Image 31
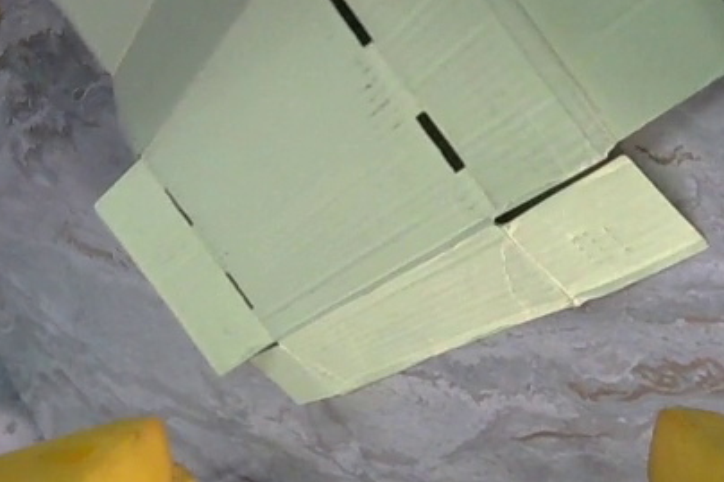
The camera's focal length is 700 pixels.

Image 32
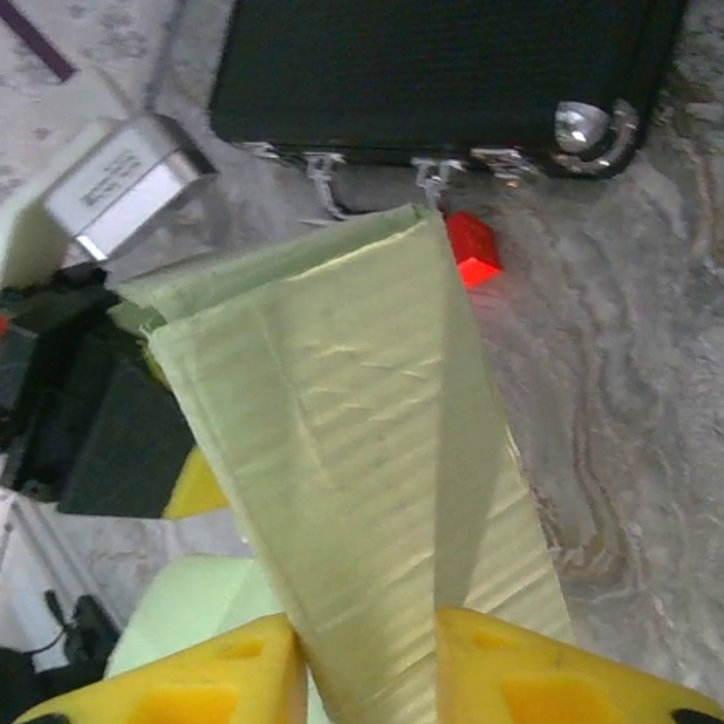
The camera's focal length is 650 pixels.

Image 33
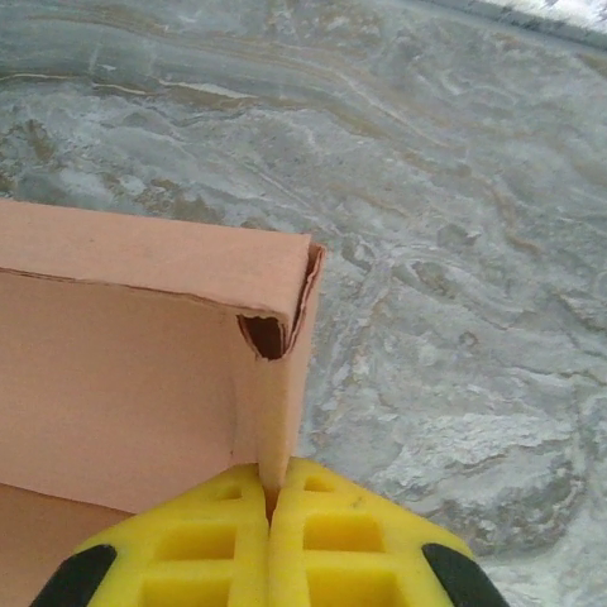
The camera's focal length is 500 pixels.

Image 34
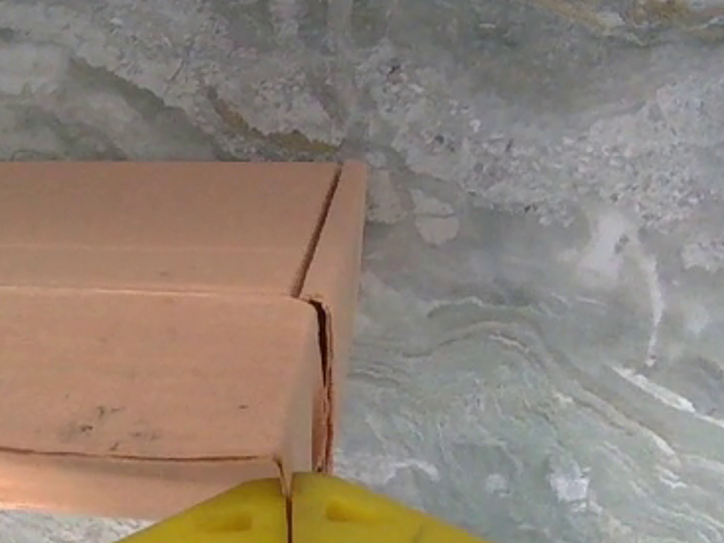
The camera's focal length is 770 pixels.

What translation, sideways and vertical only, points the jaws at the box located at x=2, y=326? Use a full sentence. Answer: Aiming the tool tip at the box located at x=2, y=326 without moving forward requires 42 millimetres to the left and 10 millimetres up.
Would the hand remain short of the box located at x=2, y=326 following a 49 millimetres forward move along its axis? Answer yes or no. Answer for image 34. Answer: no
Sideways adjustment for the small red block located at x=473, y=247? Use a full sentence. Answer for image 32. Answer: Relative to the jaws, the side-to-side position of the small red block located at x=473, y=247 is 57 millimetres to the right.
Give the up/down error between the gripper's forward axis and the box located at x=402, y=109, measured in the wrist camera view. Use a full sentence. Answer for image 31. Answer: The gripper's vertical error to the box located at x=402, y=109, expressed in its own frame, is 4 millimetres up.
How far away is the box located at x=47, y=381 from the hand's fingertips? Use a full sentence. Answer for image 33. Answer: The gap from the gripper tips to the box located at x=47, y=381 is around 80 millimetres.
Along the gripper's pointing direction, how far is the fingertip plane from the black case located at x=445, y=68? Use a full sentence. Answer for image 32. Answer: The remaining forward travel before the fingers are even with the black case located at x=445, y=68 is 278 millimetres.
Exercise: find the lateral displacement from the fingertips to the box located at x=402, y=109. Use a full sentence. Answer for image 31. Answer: The lateral move that lines the hand up with the box located at x=402, y=109 is 1 millimetre to the left.
